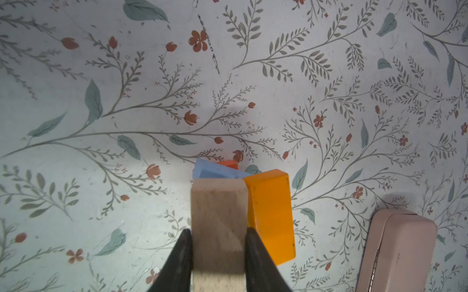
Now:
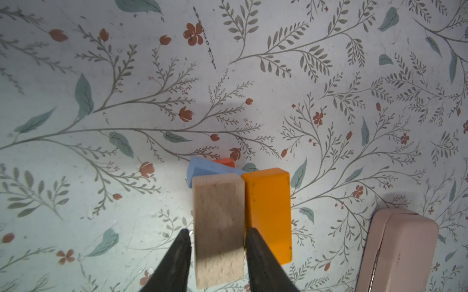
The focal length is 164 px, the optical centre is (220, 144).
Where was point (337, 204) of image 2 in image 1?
[337, 205]
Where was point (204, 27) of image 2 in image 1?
[208, 34]
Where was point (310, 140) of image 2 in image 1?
[311, 142]
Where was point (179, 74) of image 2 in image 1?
[184, 79]
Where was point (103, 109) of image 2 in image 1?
[112, 114]
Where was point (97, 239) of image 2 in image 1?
[105, 239]
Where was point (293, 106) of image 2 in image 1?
[294, 109]
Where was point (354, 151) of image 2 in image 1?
[353, 153]
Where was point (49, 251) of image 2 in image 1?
[59, 250]
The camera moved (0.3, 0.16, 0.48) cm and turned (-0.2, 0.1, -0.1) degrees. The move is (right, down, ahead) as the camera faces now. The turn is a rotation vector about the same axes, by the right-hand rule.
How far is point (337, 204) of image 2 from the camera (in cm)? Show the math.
Match in image 1: (337, 205)
Lens distortion: small
Without the rotation = (337, 205) rotated by (0.2, -0.1, 0.1) degrees = (336, 204)
Parallax in x = 336 - 337 = -1 px, too small to triangulate
Depth by eye ≈ 19.4 cm
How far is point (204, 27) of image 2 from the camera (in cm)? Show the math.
Match in image 1: (208, 34)
Lens distortion: small, but non-square pixels can throw off triangulation
Depth by eye ≈ 13.4 cm
